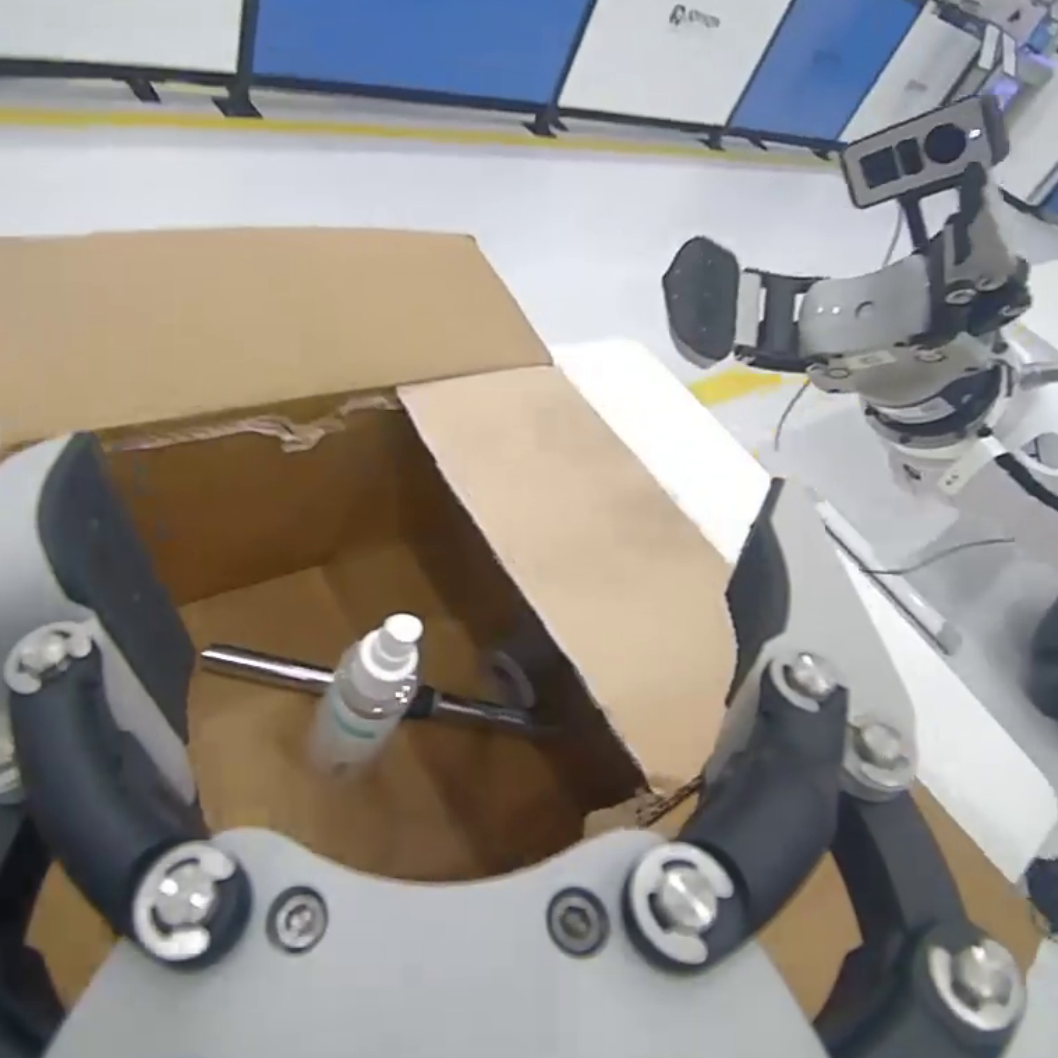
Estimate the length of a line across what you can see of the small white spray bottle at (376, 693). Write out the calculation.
Real span ≈ 4.1 cm
Edges: (332, 674), (411, 709)
Span in pixels = √((411 − 332)² + (709 − 674)²) = 86 px
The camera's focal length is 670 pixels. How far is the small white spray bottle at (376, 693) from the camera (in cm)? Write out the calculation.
Depth = focal length × real span / span in pixels = 670 × 4.1 / 86 = 31.9 cm
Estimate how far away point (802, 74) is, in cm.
338.5
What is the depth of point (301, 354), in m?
0.351
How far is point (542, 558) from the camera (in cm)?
32.0
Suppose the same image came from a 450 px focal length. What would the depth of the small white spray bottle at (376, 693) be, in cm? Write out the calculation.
Depth = focal length × real span / span in pixels = 450 × 4.1 / 86 = 21.5 cm
